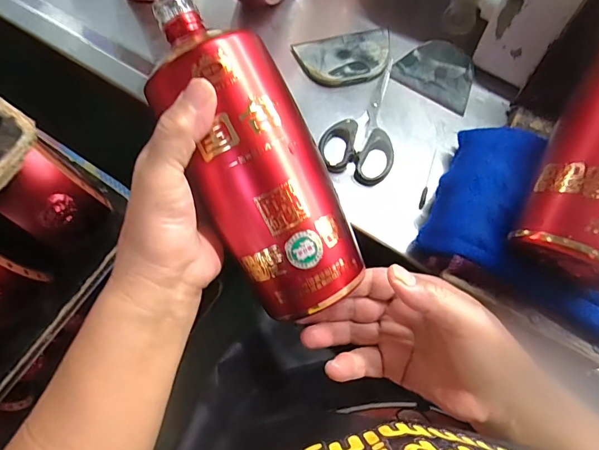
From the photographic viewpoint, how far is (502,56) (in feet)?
1.22

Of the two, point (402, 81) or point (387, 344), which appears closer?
point (387, 344)

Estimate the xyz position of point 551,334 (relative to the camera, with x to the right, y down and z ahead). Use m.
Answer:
(0.169, 0.073, 0.273)

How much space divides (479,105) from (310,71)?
0.538ft

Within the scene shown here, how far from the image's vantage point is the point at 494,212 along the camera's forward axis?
0.29 meters

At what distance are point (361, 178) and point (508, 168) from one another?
117 millimetres

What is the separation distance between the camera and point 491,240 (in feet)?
0.90

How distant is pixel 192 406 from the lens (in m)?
0.35

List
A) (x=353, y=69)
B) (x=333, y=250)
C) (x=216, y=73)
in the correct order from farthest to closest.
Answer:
(x=353, y=69), (x=333, y=250), (x=216, y=73)

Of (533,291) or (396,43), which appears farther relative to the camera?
(396,43)

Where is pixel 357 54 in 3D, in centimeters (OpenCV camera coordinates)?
(5.7, -16.6, 40.0)

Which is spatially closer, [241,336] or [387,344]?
[387,344]

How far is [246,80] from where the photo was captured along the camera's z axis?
0.25 meters

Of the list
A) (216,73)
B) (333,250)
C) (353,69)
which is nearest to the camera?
(216,73)

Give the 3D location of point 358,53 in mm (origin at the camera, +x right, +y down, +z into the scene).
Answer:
(58, -168, 400)

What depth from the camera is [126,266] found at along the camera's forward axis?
22.3 centimetres

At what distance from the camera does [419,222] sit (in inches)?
13.72

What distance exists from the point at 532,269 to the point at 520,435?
0.342 feet

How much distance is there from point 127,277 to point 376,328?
0.17 meters

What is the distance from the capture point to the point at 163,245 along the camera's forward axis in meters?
0.22

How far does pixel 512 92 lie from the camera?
1.270 ft

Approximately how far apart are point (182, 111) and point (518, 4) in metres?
0.30

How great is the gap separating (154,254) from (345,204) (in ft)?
0.60
